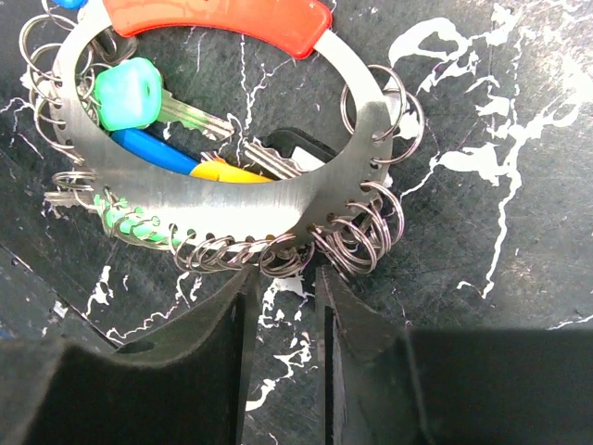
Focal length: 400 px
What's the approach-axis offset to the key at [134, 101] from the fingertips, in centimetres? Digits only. 4.8
